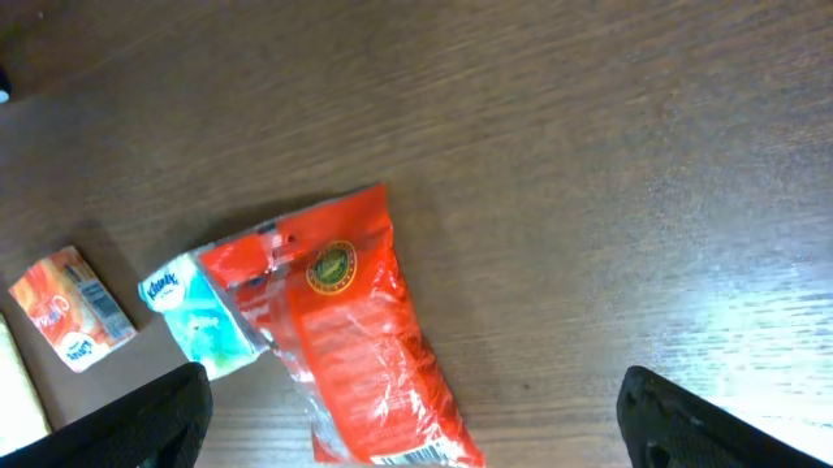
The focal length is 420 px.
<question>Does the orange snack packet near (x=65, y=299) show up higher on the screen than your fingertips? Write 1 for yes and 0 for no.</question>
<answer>1.</answer>
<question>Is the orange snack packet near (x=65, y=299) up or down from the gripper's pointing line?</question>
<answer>In the gripper's frame, the vertical direction toward the orange snack packet near (x=65, y=299) is down.</answer>
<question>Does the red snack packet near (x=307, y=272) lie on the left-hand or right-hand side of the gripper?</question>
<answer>My answer: left.</answer>
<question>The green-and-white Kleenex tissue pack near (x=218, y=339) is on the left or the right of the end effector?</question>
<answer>Left, I think.</answer>
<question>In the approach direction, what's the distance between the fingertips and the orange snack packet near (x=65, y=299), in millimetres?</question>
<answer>It's 162 mm.</answer>
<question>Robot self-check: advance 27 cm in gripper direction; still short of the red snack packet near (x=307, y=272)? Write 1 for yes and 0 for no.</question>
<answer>0</answer>
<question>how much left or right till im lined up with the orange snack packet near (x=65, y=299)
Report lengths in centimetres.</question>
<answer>Estimate: 23.3 cm to the left.</answer>
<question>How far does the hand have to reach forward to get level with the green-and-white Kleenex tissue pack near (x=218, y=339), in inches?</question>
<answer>That'd be 4.8 in.</answer>
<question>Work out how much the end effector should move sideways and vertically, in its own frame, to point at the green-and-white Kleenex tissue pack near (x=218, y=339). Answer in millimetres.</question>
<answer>It's 112 mm to the left and 85 mm down in the gripper's frame.</answer>
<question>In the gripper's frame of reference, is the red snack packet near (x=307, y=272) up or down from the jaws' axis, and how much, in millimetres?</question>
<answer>The up/down move of the end effector in its own frame that lines it up with the red snack packet near (x=307, y=272) is 37 mm down.</answer>
